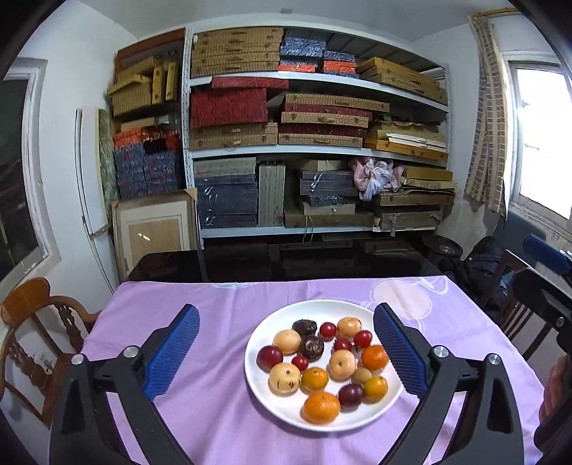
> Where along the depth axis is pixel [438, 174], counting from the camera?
approx. 1271 millimeters
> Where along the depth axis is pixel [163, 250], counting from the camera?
approx. 1243 millimeters
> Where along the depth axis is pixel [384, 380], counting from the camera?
approx. 244 millimeters
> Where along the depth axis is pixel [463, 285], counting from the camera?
approx. 850 millimeters
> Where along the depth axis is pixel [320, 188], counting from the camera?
approx. 1347 millimeters
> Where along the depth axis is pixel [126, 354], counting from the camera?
approx. 60 millimeters
